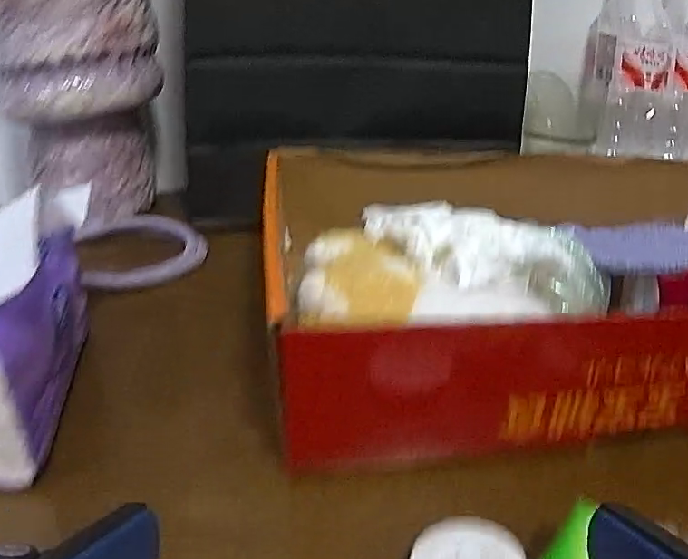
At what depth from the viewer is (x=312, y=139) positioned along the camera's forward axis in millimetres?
502

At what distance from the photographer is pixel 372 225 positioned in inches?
13.66

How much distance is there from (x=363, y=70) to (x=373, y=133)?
5.0 cm

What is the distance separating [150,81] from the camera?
49.3 centimetres

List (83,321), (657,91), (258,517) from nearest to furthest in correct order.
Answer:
(258,517) → (83,321) → (657,91)

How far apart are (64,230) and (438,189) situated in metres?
0.253

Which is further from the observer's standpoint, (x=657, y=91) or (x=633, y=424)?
(x=657, y=91)

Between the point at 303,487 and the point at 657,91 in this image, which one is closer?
the point at 303,487

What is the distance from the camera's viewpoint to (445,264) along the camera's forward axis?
31.6 cm

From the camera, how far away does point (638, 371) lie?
0.847ft

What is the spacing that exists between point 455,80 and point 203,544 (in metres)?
0.382

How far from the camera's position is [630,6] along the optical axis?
0.552 meters

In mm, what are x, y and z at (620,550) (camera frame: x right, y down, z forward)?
(53, 51, 115)

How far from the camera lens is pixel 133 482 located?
264 millimetres

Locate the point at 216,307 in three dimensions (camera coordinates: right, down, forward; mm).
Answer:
(-77, 16, 401)

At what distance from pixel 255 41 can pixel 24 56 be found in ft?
0.562

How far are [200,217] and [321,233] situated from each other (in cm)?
10.4

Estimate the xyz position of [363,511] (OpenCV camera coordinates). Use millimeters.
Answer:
(7, 89, 251)

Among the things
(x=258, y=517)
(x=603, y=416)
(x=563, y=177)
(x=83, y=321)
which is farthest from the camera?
(x=563, y=177)

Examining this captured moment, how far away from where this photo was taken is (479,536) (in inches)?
8.85

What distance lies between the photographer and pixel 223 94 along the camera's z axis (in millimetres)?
477

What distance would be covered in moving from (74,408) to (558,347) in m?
0.226

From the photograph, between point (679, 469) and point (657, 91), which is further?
point (657, 91)
